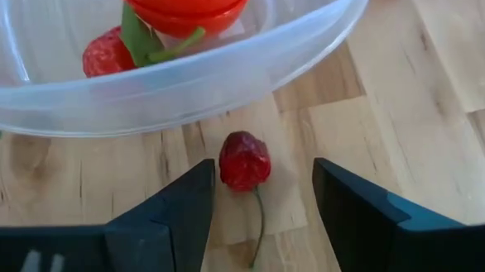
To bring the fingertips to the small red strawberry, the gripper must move 5.7 centimetres left, 4.7 centimetres up and 0.2 centimetres back.
